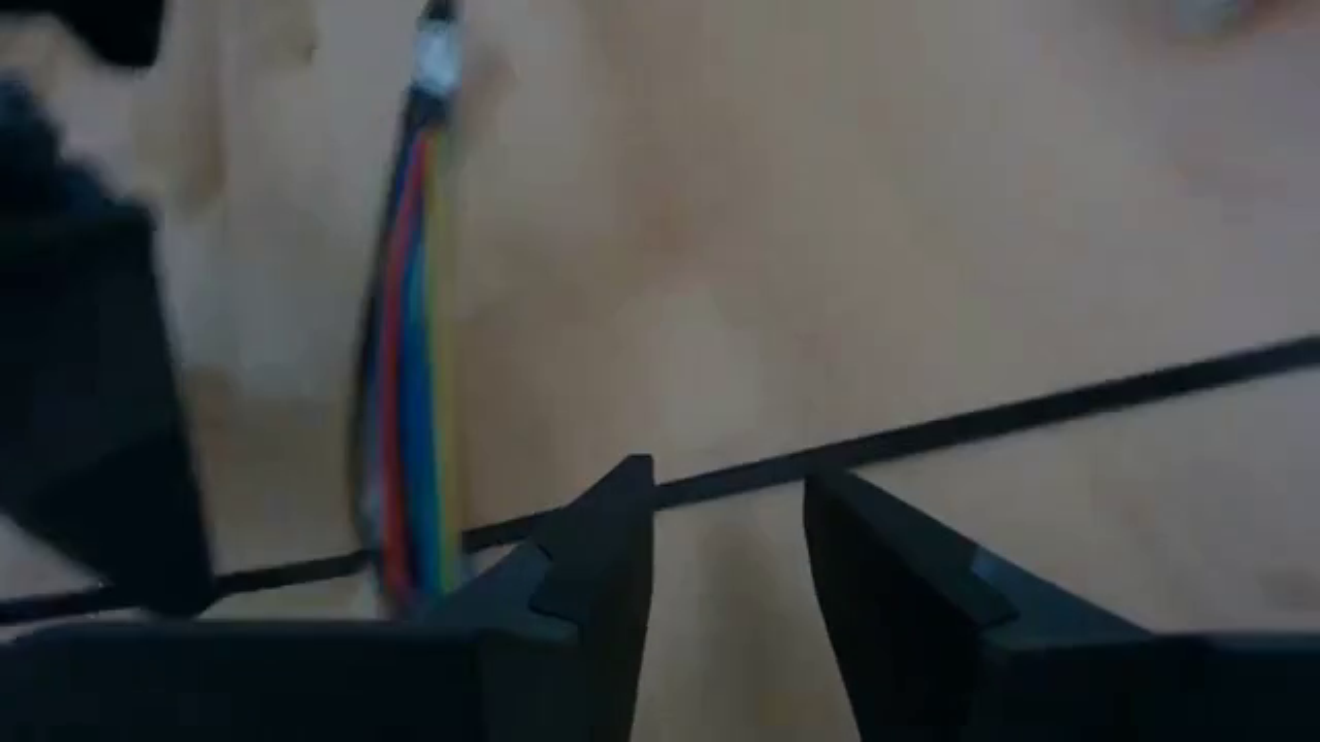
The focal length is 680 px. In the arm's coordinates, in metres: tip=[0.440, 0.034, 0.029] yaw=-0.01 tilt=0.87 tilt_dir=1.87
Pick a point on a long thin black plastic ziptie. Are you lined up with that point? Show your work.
Long thin black plastic ziptie: at (1290, 357)
Where the gripper would land if lowered straight down: (758, 518)
Gap right in the picture ~ 0.089 m
Gap up in the picture ~ 0.019 m
Picture right, in the arm's axes = (cos(yaw), sin(yaw)) = (cos(-0.01), sin(-0.01)) = (1.000, -0.010)
Picture up, in the arm's axes = (-sin(yaw), cos(yaw)) = (0.010, 1.000)
Move = gap right * picture right + gap up * picture up = 0.089 * (1.000, -0.010) + 0.019 * (0.010, 1.000) = (0.089, 0.018) m
Goal = tip + move = (0.440, 0.034) + (0.089, 0.018) = (0.529, 0.052) m
Length of the move = sqrt(0.089**2 + 0.018**2) = 0.091 m
Lined up (within 0.02 m)? 0.091 >= 0.02, so no
